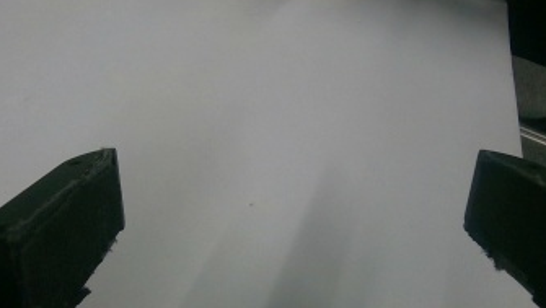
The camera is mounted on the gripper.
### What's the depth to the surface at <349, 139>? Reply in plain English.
Roughly 19.9 cm.

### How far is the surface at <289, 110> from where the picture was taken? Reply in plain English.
That's 20.5 cm.

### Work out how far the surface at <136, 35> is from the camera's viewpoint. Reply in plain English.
Around 22.0 cm.

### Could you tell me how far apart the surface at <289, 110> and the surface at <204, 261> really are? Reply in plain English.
I'd say 9.9 cm.

